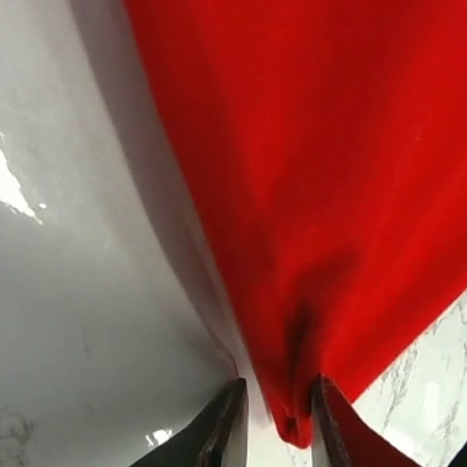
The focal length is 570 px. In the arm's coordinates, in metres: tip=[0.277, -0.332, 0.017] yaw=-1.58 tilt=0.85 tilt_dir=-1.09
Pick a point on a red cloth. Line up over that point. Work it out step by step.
Red cloth: pixel (376, 125)
Where the gripper would land: (267, 387)
Error right in the image ≈ 0.039 m
Error up in the image ≈ 0.061 m
Image right, in the arm's axes = (cos(yaw), sin(yaw)) = (cos(-1.58), sin(-1.58)) = (-0.009, -1.000)
Image up, in the arm's axes = (-sin(yaw), cos(yaw)) = (1.000, -0.009)
Move = error right · image right + error up · image up = 0.039 · (-0.009, -1.000) + 0.061 · (1.000, -0.009) = (0.061, -0.040) m
Target = tip + move = (0.277, -0.332) + (0.061, -0.040) = (0.338, -0.372) m
Distance to move = √(0.061² + (-0.040)²) = 0.073 m
Lined up before the move (within 0.02 m)? 0.073 ≥ 0.02, so no
